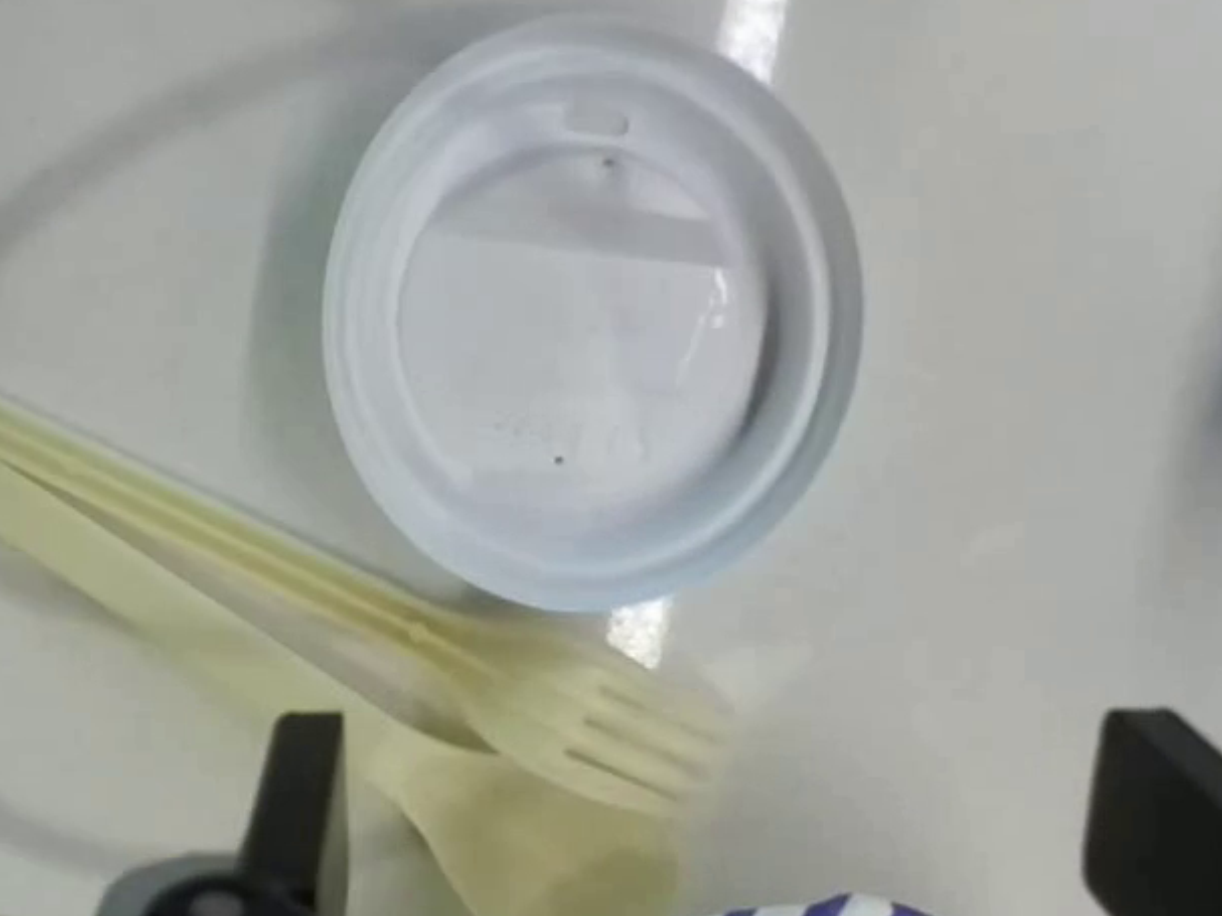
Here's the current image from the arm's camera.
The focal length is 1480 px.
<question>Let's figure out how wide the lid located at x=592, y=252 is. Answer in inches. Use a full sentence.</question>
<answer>Side to side, the width of the lid located at x=592, y=252 is about 3.8in.</answer>
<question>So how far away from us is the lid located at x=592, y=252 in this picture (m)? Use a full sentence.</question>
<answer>The lid located at x=592, y=252 appears at a camera distance of 0.258m.</answer>
